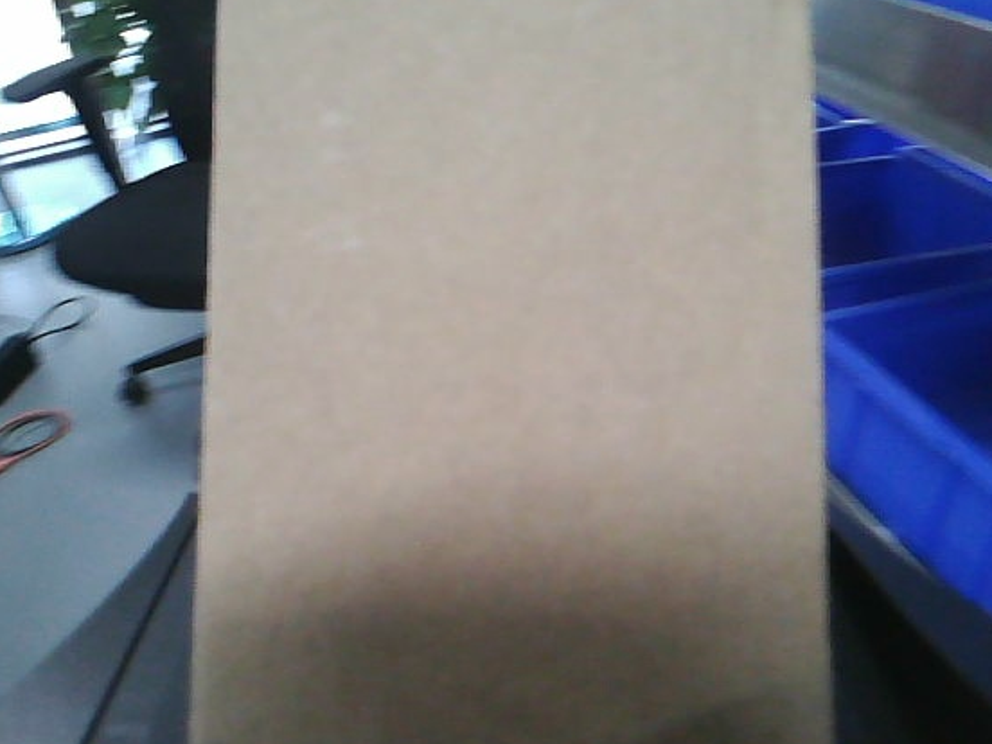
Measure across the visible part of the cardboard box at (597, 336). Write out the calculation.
Real span: about 5.1 cm
Opposite edges: (209, 336), (820, 336)
Span in the image = 820 - 209 = 611 px
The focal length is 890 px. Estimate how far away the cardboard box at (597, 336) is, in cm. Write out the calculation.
Distance from the camera = focal length * real span / span in the image = 890 * 5.1 / 611 = 7.4 cm
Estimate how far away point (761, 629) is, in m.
0.074
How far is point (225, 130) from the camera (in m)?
0.071
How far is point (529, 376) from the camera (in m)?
0.073
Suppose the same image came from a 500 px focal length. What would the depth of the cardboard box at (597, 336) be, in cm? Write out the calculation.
Distance from the camera = focal length * real span / span in the image = 500 * 5.1 / 611 = 4.2 cm
